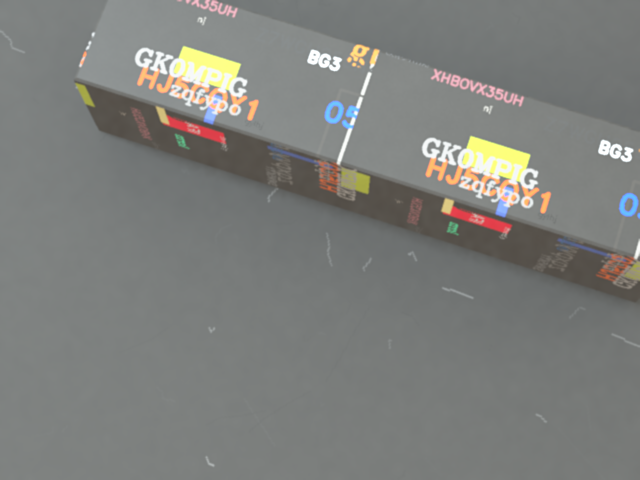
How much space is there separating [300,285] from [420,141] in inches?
2.67

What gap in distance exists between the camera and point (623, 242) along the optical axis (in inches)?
15.08

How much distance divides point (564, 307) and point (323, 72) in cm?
10.9

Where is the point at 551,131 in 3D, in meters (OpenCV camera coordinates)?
(0.068, -0.032, 0.392)

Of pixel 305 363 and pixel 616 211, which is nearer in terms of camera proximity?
pixel 616 211

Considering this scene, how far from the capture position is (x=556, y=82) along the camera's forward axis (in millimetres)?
446

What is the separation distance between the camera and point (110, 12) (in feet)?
1.320

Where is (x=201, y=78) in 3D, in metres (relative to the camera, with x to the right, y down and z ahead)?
(-0.035, -0.048, 0.397)

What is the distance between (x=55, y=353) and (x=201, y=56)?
0.349 ft

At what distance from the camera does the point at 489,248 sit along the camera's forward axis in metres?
0.422

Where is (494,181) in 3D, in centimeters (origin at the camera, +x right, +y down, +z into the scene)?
(5.1, -1.7, 38.8)

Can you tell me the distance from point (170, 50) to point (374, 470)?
143mm

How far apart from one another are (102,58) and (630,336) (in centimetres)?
18.7

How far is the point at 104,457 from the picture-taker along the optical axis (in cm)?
41.5

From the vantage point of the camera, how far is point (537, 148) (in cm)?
39.0

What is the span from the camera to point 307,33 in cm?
40.0

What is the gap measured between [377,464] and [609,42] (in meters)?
0.162

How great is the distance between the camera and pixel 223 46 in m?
0.399

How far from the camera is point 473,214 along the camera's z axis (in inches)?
15.49

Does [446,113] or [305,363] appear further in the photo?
[305,363]
